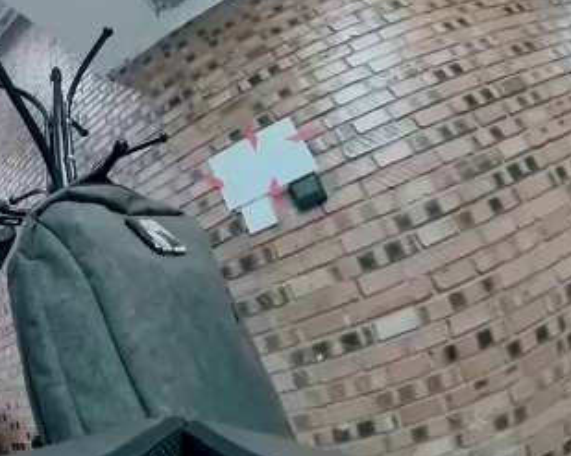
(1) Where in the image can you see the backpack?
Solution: [121, 324]
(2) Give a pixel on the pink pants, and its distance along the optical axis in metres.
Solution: This photo doesn't show any pink pants.
